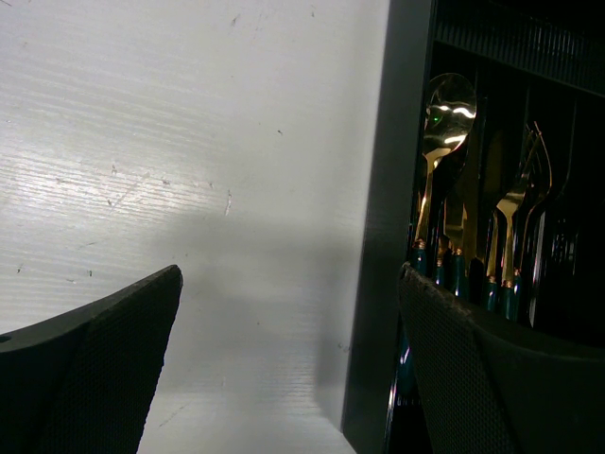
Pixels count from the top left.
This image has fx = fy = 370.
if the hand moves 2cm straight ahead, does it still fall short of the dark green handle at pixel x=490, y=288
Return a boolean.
True

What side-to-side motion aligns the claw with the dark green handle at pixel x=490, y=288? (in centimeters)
Right: 13.6cm.

